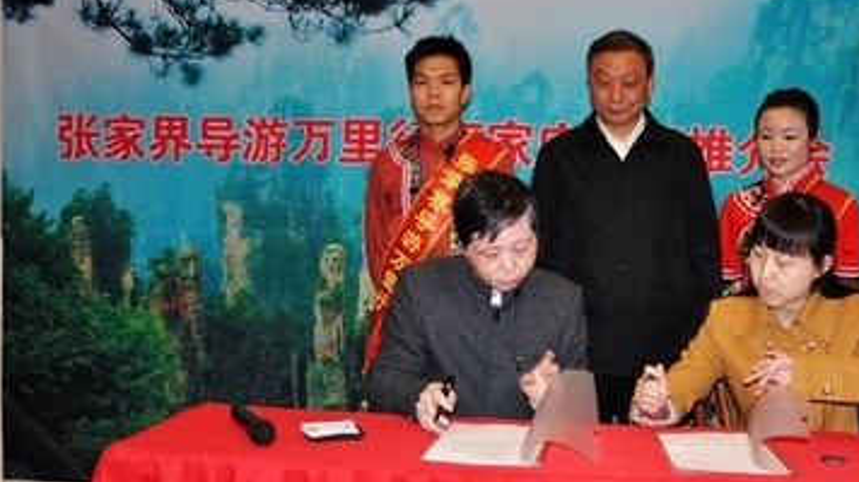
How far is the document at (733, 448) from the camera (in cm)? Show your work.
Opposite edges: (658, 434), (809, 434)
Actual size ≈ 29.0 cm
Size in pixels = 809 − 658 = 151 px
Focal length ≈ 1040 px
Depth = focal length × actual size / size in pixels = 1040 × 29.0 / 151 = 199.7 cm
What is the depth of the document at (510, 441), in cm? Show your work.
Opposite edges: (422, 457), (599, 445)
Actual size ≈ 34.8 cm
Size in pixels = √((599 − 422)² + (457 − 445)²) = 177 px
Depth = focal length × actual size / size in pixels = 1040 × 34.8 / 177 = 204.5 cm
